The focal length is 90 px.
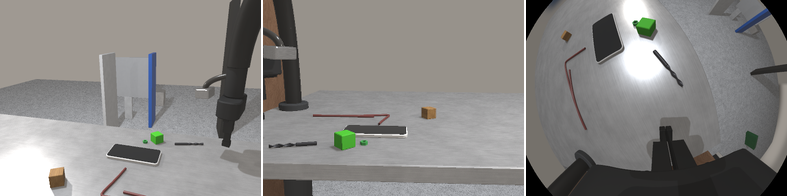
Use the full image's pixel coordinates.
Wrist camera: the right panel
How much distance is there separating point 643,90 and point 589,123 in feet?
0.525

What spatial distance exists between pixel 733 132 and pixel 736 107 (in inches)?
16.83

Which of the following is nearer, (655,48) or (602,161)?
(655,48)

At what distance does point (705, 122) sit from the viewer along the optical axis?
162 millimetres

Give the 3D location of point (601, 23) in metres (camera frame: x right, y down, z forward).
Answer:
(-0.140, -0.190, 0.137)

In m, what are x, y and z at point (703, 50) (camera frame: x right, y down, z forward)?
(0.619, -0.624, 0.922)

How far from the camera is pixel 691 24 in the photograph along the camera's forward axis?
888 millimetres

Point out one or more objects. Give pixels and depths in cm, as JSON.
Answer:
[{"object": "nut", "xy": [634, 22], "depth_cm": 14.4}, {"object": "cube", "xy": [646, 26], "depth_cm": 12.1}, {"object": "phone", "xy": [606, 38], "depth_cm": 14.2}]

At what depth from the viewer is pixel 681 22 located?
2.920ft

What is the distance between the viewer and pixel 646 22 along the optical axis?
0.120 meters

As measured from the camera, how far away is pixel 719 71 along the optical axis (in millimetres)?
941

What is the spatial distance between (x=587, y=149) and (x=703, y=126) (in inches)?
12.68

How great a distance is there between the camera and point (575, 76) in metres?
0.158

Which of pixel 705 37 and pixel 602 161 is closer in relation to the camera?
pixel 602 161

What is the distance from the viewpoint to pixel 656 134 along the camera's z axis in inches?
6.51

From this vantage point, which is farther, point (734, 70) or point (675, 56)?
point (734, 70)

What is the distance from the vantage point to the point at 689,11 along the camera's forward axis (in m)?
0.859

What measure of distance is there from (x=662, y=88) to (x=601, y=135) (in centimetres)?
17.7
